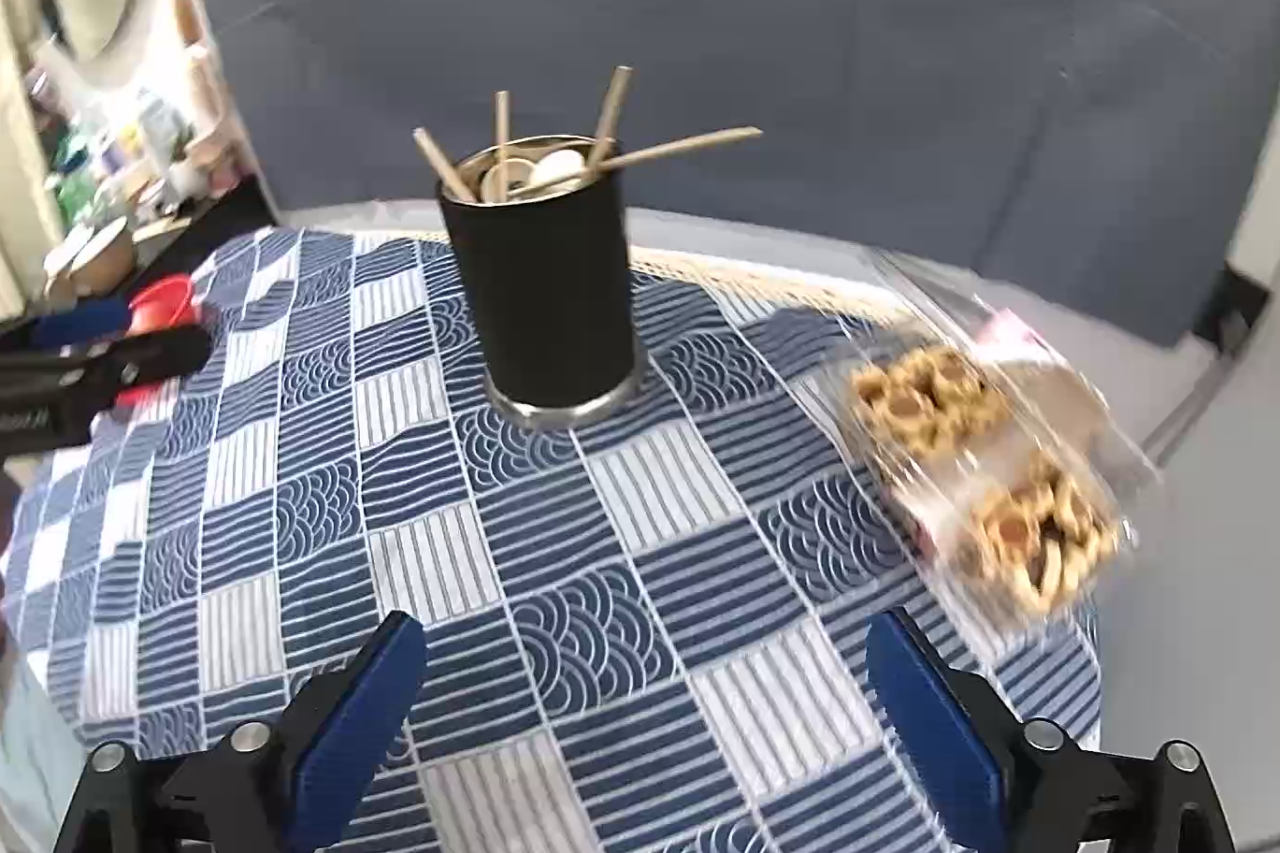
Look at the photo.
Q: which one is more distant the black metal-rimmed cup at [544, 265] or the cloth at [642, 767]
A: Looks like the black metal-rimmed cup.
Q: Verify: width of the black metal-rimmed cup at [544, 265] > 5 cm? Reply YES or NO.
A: YES
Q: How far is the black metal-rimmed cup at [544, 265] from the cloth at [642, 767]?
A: Around 255 mm, point to point.
